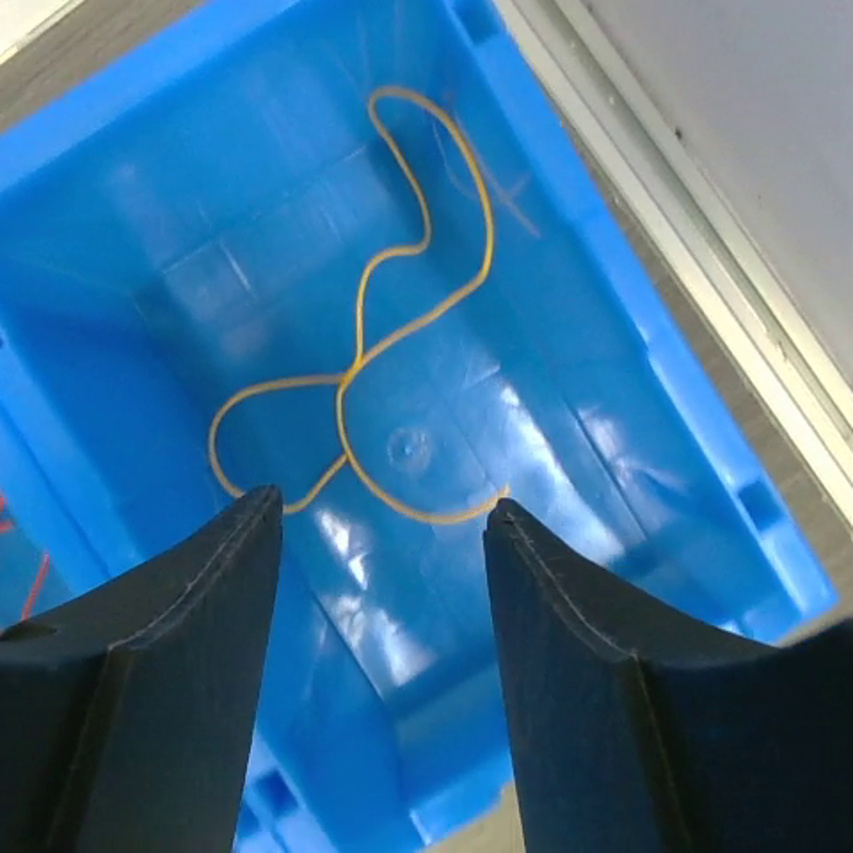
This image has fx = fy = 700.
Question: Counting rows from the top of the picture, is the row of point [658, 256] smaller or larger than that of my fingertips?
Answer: Smaller

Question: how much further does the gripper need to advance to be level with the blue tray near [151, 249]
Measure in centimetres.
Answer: About 12.0 cm

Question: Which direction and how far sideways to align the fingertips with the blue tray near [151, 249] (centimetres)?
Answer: Left: 8.2 cm

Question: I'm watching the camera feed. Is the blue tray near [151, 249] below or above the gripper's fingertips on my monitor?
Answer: Above

